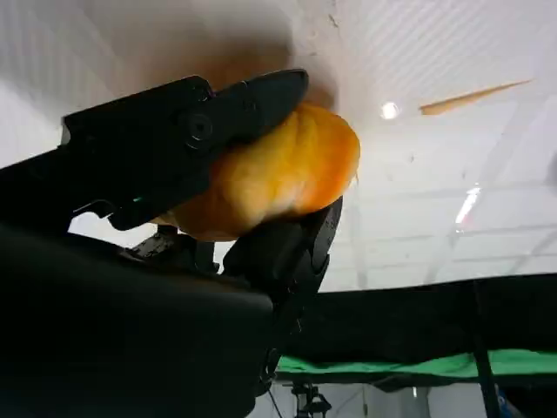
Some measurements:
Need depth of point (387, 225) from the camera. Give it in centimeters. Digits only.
26.8
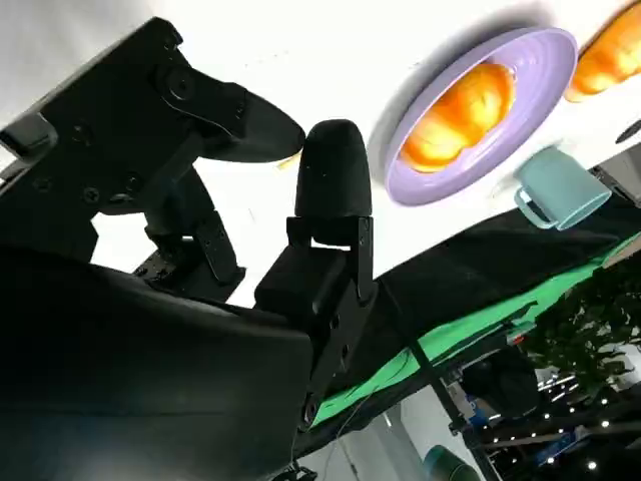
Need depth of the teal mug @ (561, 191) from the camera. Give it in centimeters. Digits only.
50.5
